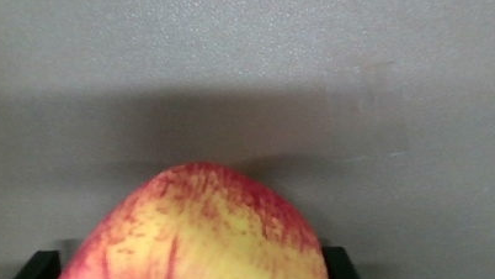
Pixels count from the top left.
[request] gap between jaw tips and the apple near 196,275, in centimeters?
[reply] 7.3
